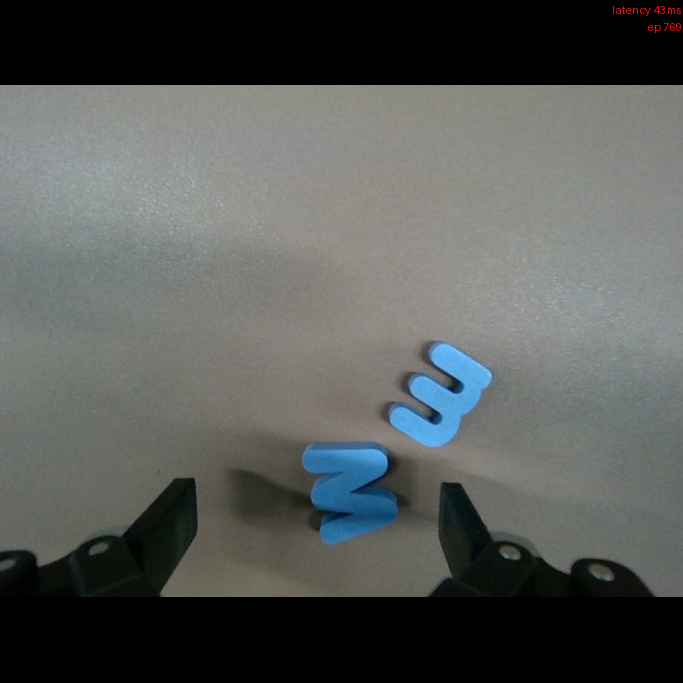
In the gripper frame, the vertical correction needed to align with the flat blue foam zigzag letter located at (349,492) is 7 mm up.
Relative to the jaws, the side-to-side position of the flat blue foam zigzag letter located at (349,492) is 12 mm right.
